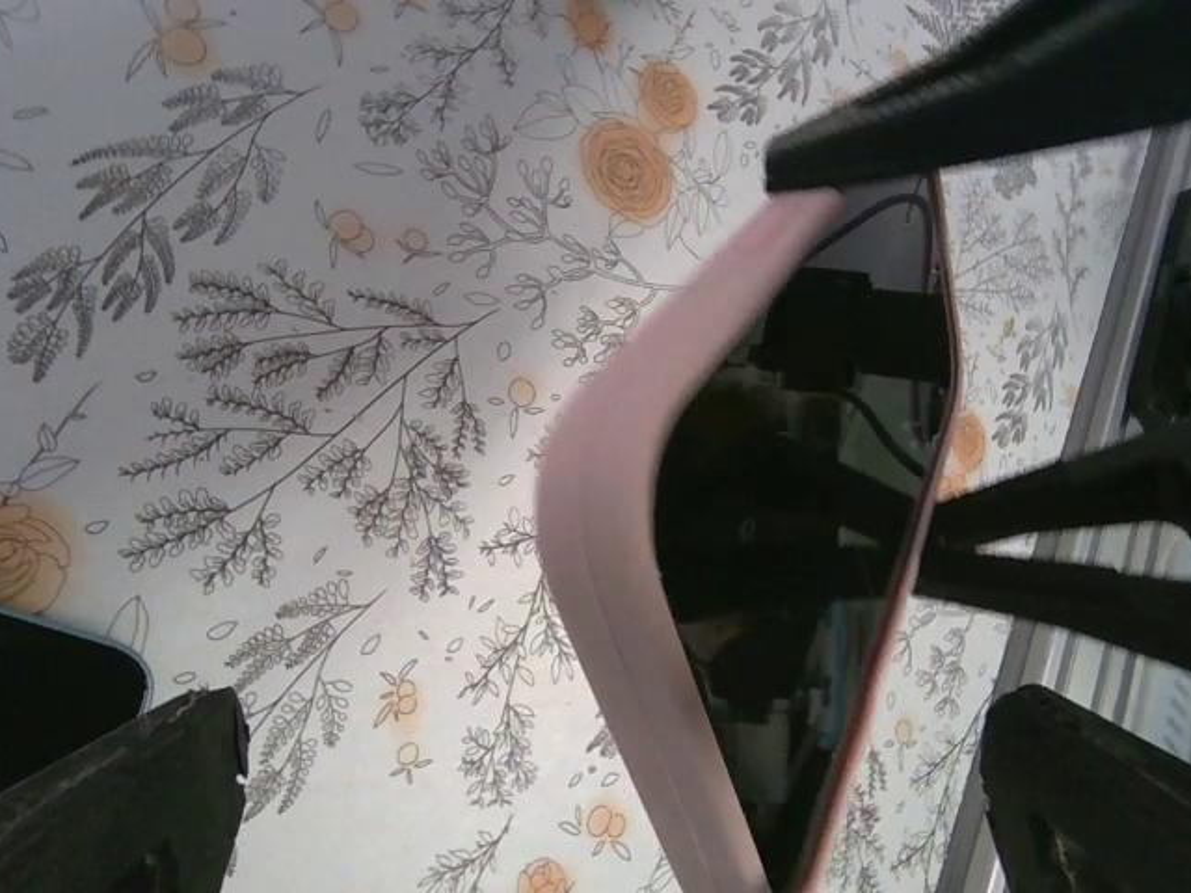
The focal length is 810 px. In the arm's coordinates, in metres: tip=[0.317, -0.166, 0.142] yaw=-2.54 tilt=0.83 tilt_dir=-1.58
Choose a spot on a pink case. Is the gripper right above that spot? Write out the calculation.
Pink case: at (618, 417)
Spot straight below the gripper: (612, 735)
Gap right in the image ≈ -0.015 m
Gap up in the image ≈ 0.031 m
Image right, in the arm's axes = (cos(yaw), sin(yaw)) = (cos(-2.54), sin(-2.54)) = (-0.824, -0.566)
Image up, in the arm's axes = (-sin(yaw), cos(yaw)) = (0.566, -0.824)
Move = gap right × image right + gap up × image up = -0.015 × (-0.824, -0.566) + 0.031 × (0.566, -0.824) = (0.030, -0.017) m
New position = tip + move = (0.317, -0.166) + (0.030, -0.017) = (0.347, -0.183) m
Distance to move = √(0.030² + (-0.017)²) = 0.034 m
Lined up (within 0.02 m)? 0.034 ≥ 0.02, so no
